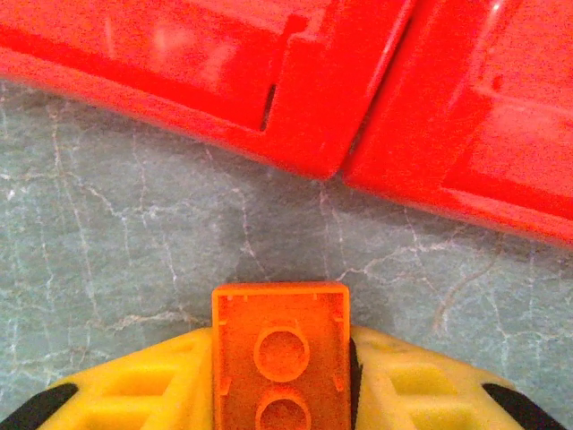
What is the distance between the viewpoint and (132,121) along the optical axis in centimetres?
9.6

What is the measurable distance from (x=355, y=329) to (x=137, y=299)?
0.191 feet

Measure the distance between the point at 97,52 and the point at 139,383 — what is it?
6.5cm

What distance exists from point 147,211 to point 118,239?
0.035ft

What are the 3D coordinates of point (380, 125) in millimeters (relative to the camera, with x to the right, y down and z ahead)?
(16, -14, 55)

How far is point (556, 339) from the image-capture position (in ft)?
0.32

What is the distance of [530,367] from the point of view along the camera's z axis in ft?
0.32

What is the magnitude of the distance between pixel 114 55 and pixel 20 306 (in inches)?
2.95

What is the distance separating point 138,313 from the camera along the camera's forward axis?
95mm

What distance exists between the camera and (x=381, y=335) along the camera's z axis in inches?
3.30

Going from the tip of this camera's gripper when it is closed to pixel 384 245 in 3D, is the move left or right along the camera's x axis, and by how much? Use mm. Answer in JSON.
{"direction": "right", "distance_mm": 27}

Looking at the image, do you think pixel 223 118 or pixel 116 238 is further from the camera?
pixel 116 238

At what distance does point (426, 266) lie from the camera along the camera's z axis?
97 mm

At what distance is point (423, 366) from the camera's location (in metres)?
0.07

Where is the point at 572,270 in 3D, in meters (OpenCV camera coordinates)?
(0.082, 0.016, 0.098)

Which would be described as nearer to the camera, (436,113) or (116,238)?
(436,113)

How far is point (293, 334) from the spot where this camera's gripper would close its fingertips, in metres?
0.01

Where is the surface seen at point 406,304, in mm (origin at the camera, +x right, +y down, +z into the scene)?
(34, 24, 97)

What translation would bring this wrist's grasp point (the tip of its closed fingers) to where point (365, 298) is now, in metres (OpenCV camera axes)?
(0.022, -0.012, 0.003)

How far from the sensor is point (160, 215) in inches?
3.77

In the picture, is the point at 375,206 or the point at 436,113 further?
the point at 375,206

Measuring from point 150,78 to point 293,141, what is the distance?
0.090 feet

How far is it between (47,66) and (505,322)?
0.409 feet

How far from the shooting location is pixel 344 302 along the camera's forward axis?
81mm
